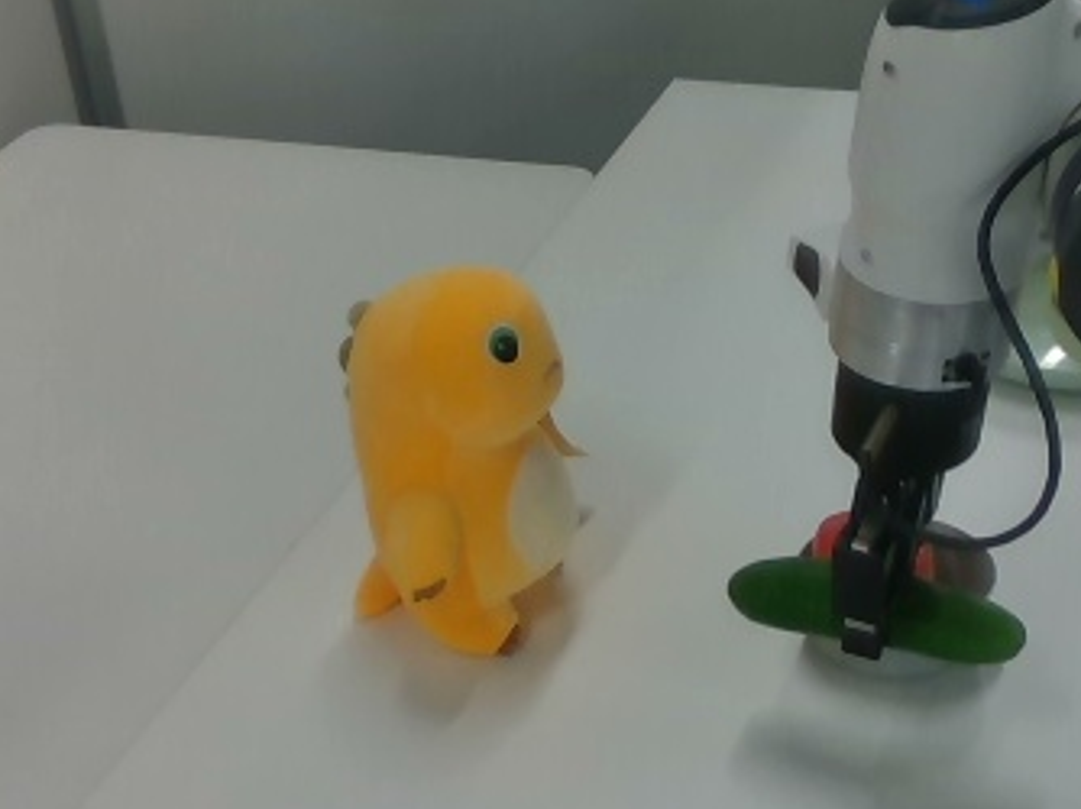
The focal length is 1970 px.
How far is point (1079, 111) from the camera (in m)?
0.854
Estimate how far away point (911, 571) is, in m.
1.072
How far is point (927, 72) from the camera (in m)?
0.827
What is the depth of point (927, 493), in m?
0.988
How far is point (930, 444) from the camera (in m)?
0.948
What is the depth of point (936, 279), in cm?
88.3
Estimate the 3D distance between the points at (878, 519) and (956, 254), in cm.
14.9
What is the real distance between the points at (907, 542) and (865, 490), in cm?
4.2
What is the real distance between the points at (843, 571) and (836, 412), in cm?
7.8
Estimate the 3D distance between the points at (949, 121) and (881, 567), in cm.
22.7
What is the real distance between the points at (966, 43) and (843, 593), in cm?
29.0
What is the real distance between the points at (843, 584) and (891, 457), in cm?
7.0
